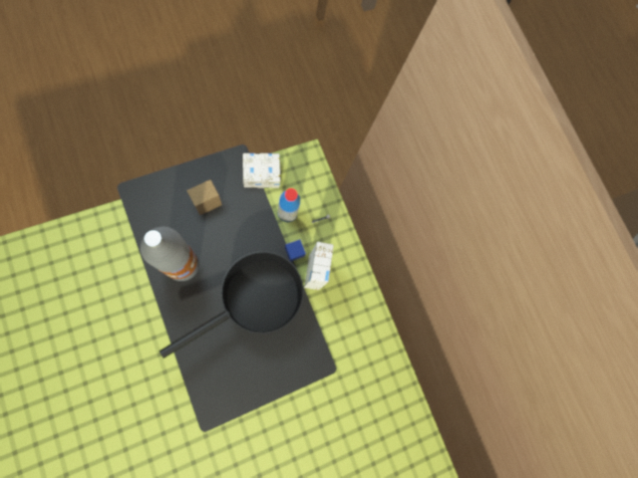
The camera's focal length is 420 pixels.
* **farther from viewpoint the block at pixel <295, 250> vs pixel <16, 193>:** Pixel <16, 193>
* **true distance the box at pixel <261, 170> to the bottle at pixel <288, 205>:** 0.160 metres
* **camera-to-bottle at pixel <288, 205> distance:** 1.055 metres
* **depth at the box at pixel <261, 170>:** 1.148 metres
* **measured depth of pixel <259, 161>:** 1.153 metres
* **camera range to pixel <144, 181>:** 1.152 metres
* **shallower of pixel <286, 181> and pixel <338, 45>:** Pixel <286, 181>
